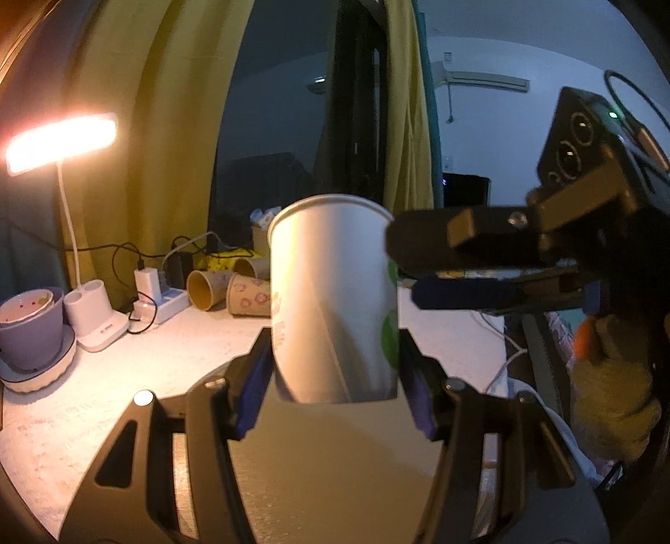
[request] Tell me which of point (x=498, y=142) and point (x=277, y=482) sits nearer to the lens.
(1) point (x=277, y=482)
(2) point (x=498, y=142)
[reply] 1
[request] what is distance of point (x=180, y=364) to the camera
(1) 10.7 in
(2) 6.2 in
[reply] 1
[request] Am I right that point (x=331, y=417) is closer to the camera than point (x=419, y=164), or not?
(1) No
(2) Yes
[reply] 2
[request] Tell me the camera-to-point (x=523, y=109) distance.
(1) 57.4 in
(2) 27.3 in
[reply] 1
